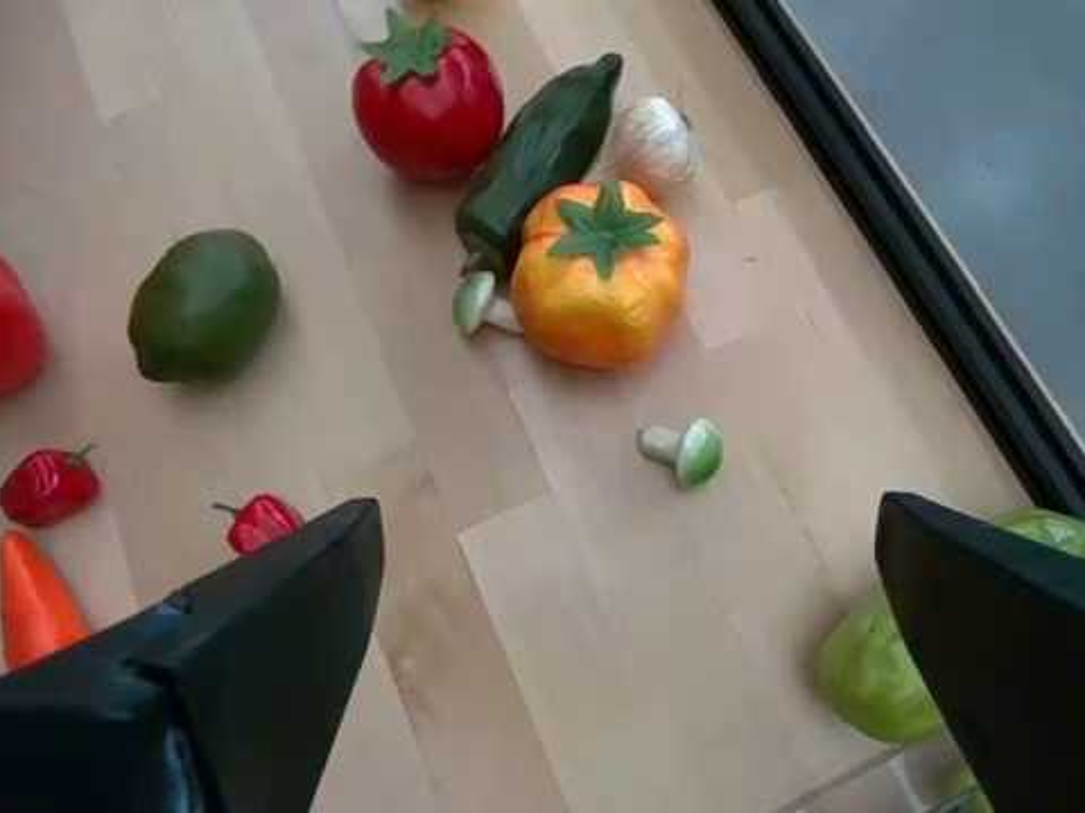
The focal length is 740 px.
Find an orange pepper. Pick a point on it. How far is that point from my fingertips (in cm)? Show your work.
Where the fingertips would meet: at (629, 531), depth ≈ 10.9 cm
Orange pepper: at (597, 281), depth ≈ 29.8 cm
Forward = object depth - fingertip depth = 29.8 - 10.9 = 18.9 cm
Right of the fingertips ≈ 0.6 cm
Down from the fingertips ≈ -6.9 cm
Distance = √(forward² + right² + down²) = √(18.9² + 0.6² + (-6.9)²) = 20.1 cm
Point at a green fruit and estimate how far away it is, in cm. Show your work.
Location: (206, 301)
Edge pixels: (204, 231), (204, 380)
Size in the image = 380 - 231 = 149 px
Real size ≈ 6.7 cm
Distance from the camera = focal length · real size / size in the image = 740 · 6.7 / 149 = 33.3 cm
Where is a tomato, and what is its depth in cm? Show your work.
Location: (428, 98)
Edge pixels: (356, 77), (502, 126)
Size in the image = √((502 - 356)² + (126 - 77)²) = 154 px
Real size ≈ 6.9 cm
Distance from the camera = focal length · real size / size in the image = 740 · 6.9 / 154 = 33.2 cm
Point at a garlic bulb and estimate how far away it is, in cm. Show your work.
Location: (654, 145)
Edge pixels: (628, 110), (679, 187)
Size in the image = √((679 - 628)² + (187 - 110)²) = 92 px
Real size ≈ 4.4 cm
Distance from the camera = focal length · real size / size in the image = 740 · 4.4 / 92 = 35.4 cm
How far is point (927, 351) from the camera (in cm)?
35.2
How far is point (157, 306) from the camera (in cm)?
31.8
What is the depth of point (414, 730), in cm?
31.0
